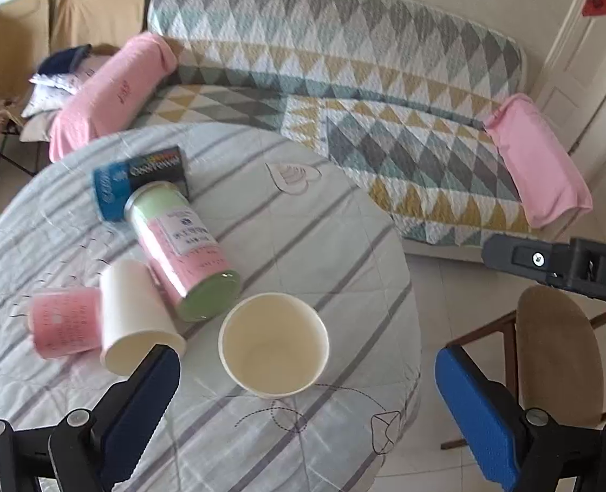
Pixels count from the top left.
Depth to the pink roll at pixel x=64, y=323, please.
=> 0.228 m
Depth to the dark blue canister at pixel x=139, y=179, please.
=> 0.330 m
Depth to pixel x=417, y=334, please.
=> 0.336 m
